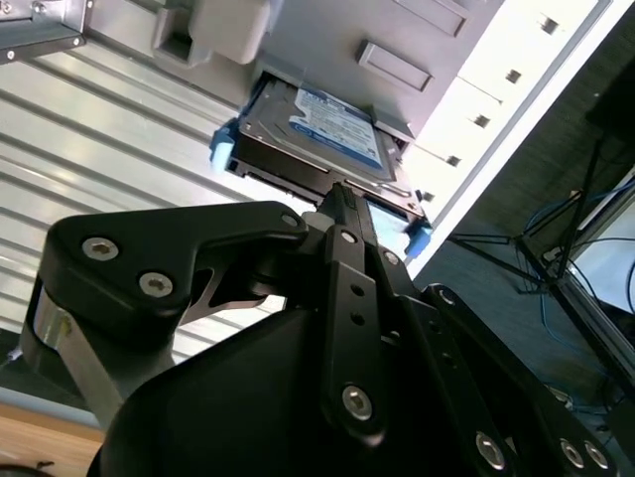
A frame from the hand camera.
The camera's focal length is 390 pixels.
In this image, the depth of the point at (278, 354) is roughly 7.5 centimetres.
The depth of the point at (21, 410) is 77.9 centimetres.
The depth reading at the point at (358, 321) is 8.6 centimetres.
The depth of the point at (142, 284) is 7.2 centimetres.
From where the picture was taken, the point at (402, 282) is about 11.4 centimetres away.
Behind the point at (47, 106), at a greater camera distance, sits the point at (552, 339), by 124.9 centimetres.
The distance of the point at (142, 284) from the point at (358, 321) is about 4.5 centimetres.
